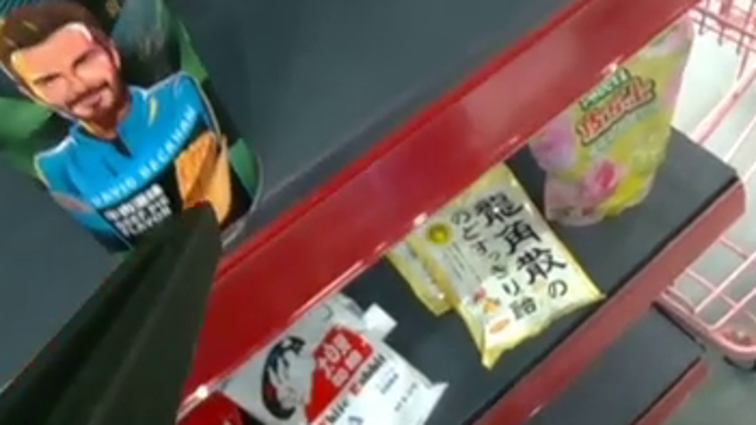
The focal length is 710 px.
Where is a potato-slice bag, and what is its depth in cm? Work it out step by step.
Pixel: (504, 268)
Endpoints: (448, 294), (551, 230)
Span in pixels = sqrt((551 - 448)**2 + (294 - 230)**2) = 121 px
Physical span ~ 12.0 cm
Distance = focal length * physical span / span in pixels = 710 * 12.0 / 121 = 70.4 cm
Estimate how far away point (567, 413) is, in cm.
101.8
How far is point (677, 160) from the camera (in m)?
0.740
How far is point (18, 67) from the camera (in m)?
0.173
